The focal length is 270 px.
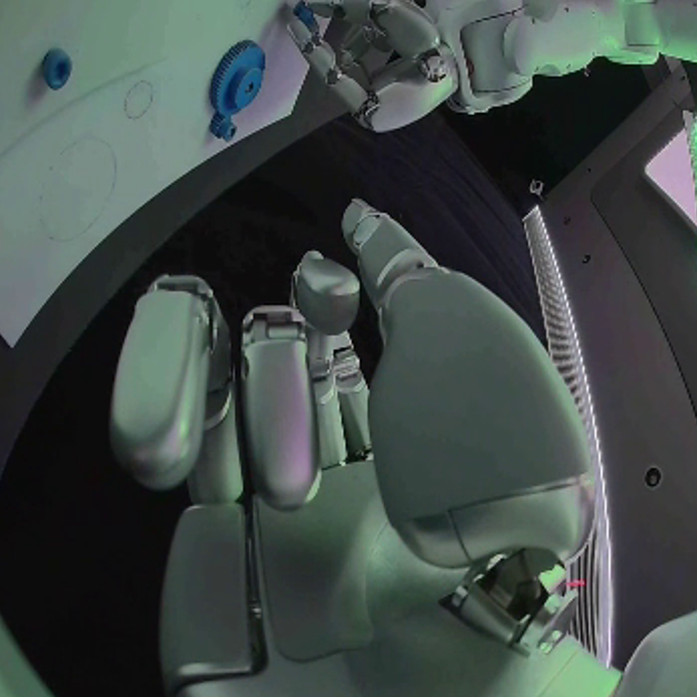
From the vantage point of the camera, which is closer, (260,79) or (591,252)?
(260,79)

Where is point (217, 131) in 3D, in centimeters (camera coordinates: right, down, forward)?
(-13.4, -16.1, 21.4)

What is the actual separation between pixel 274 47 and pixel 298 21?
0.034m

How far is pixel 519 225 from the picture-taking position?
2312 mm

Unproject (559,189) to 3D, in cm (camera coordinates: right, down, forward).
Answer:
(217.9, -128.3, 203.6)

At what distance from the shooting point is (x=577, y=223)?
1726 mm

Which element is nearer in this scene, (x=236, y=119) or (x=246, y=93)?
(x=246, y=93)

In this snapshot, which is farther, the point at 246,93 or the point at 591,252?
the point at 591,252

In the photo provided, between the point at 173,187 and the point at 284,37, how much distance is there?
0.176 metres

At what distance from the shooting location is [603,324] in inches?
51.58

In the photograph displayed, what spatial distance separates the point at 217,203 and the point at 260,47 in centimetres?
20.4

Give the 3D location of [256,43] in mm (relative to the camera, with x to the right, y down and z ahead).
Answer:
(-97, -219, 179)

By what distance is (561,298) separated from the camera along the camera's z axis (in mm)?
1740

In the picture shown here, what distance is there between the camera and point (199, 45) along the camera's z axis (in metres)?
0.133

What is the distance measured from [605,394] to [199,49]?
6.634 ft

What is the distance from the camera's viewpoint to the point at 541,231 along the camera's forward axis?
2163 mm

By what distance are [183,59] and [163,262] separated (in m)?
0.200

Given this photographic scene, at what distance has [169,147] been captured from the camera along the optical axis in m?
0.183

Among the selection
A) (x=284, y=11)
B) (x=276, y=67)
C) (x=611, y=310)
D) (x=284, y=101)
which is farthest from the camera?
(x=611, y=310)

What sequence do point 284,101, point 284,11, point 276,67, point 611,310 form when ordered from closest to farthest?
point 284,11
point 276,67
point 284,101
point 611,310

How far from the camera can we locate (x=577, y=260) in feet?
5.433

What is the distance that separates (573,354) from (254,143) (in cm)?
209.9

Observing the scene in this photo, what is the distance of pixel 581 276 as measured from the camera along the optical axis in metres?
1.588
